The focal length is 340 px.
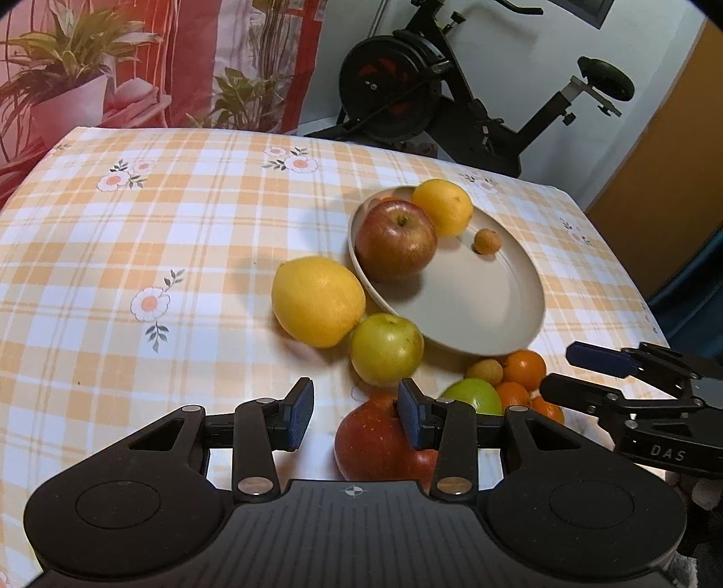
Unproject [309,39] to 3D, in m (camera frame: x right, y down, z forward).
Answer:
(-0.121, -0.728, 0.707)

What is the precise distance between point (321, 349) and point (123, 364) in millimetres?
140

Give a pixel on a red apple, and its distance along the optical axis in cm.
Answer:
(377,445), 13.9 cm

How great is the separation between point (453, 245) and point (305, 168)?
0.184m

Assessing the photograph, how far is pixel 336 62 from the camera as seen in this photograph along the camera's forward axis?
123.4cm

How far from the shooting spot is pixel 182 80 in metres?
0.491

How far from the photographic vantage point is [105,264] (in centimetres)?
22.0

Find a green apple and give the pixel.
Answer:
(387, 348)

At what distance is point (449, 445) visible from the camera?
7.6cm

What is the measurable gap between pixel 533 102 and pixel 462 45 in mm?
397

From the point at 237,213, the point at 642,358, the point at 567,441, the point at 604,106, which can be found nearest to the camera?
the point at 567,441

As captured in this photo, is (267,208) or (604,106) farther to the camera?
(604,106)

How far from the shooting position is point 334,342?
0.209 metres

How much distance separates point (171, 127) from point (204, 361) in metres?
0.595

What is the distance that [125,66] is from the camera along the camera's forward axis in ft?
1.147

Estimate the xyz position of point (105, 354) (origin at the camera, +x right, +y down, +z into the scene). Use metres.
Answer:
(-0.169, 0.033, 0.183)

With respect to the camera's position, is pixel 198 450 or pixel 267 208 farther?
pixel 267 208

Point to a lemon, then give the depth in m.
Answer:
(317, 301), 0.197 m

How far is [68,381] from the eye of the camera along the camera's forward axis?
163 millimetres

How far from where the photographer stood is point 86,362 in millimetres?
175
